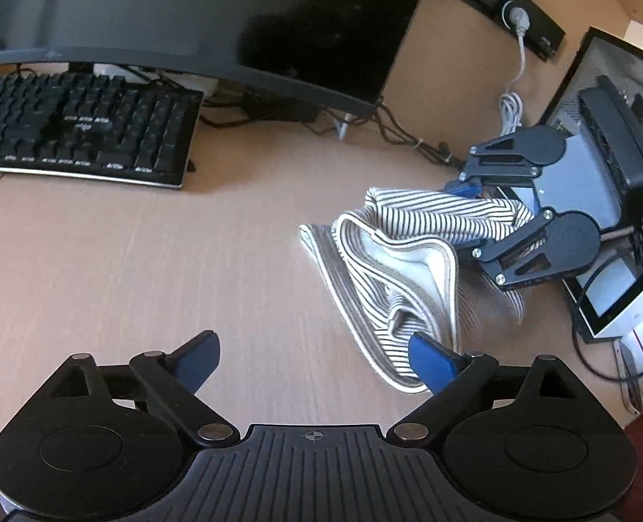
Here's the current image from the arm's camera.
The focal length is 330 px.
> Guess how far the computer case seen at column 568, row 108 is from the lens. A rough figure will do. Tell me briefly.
0.42 m, roughly.
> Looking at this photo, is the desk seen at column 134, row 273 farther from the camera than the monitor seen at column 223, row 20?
Nope.
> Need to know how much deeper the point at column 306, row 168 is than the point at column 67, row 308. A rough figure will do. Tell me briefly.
About 0.21 m.
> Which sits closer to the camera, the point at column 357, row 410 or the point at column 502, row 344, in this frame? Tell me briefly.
the point at column 357, row 410
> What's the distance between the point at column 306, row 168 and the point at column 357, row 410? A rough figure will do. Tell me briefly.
It comes to 0.27 m.
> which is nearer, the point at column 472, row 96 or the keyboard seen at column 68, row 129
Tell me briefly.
Pretty sure it's the keyboard seen at column 68, row 129.
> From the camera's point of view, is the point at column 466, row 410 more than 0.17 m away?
Nope.
